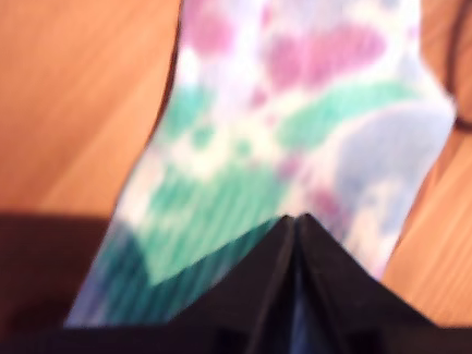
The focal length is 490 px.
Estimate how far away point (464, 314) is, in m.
0.156
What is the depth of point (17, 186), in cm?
13.3
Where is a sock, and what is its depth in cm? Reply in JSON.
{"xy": [307, 108], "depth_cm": 14.6}
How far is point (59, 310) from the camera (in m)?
0.131
